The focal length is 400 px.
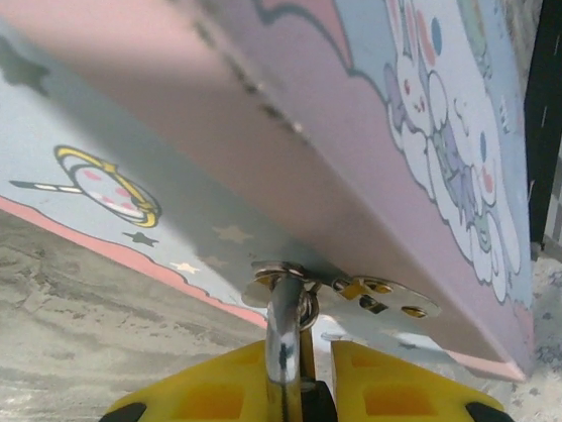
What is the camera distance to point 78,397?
0.126 metres

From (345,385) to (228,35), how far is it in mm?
58

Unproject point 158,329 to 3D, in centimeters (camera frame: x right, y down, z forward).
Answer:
(-4.4, 4.2, 14.3)

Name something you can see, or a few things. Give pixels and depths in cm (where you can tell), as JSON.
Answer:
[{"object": "hasp", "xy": [373, 294]}, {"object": "padlock", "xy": [285, 324], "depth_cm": 6.5}]

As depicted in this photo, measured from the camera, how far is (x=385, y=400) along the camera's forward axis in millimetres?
68

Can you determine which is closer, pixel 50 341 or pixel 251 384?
pixel 251 384

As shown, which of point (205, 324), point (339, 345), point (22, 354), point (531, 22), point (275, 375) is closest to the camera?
point (275, 375)

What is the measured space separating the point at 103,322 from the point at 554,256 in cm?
47.4

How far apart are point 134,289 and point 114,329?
1.4 cm

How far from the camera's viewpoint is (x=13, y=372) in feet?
0.370

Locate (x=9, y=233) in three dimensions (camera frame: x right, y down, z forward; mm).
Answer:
(-73, 6, 108)

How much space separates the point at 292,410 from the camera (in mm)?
62

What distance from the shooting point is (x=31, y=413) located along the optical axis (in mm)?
117

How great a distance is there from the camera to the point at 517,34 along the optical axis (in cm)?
37.6

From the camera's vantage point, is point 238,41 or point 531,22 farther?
point 531,22

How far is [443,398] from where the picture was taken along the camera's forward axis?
0.063m

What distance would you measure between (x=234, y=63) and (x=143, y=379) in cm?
13.2

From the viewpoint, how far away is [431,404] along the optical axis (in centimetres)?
6.3
